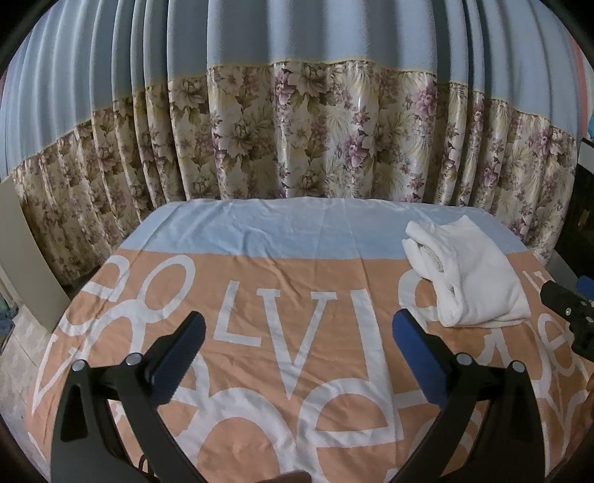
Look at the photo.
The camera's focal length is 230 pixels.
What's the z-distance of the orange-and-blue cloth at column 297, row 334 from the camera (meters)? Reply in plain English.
From the lens, the orange-and-blue cloth at column 297, row 334 is about 0.262 meters away.
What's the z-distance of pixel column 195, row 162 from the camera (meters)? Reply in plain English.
From the lens, pixel column 195, row 162 is about 0.735 meters away.
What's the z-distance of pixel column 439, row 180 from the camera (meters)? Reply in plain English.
From the lens, pixel column 439, row 180 is about 0.677 meters away.
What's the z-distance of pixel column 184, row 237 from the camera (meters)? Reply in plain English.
From the lens, pixel column 184, row 237 is about 0.441 meters away.
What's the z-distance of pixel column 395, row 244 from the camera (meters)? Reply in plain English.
From the lens, pixel column 395, row 244 is about 0.409 meters away.
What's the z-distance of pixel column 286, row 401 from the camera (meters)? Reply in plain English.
From the lens, pixel column 286, row 401 is about 0.191 meters away.
